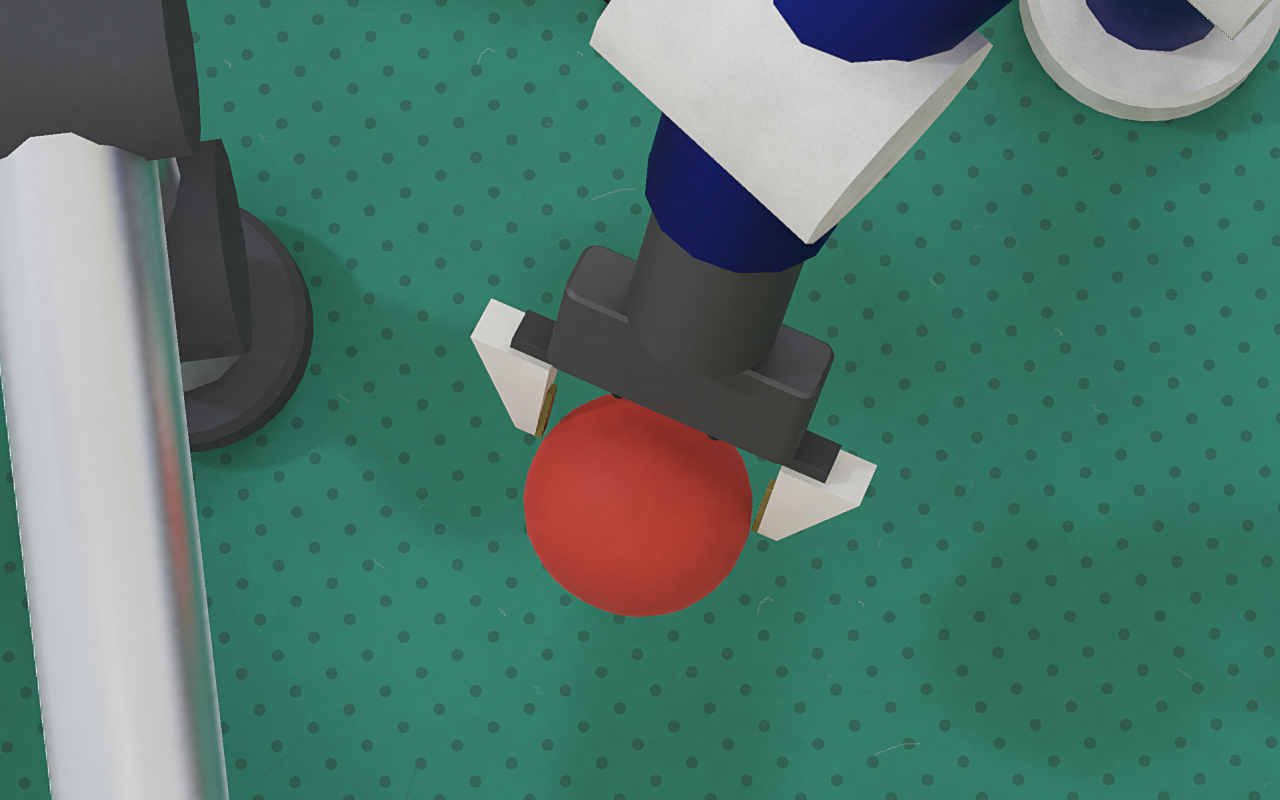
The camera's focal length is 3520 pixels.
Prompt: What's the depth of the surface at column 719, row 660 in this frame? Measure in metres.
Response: 1.37 m

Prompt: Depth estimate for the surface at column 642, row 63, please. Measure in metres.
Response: 0.99 m

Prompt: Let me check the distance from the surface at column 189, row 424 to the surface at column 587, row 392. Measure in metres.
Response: 0.16 m

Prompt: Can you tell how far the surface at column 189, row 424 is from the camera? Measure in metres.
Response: 1.35 m

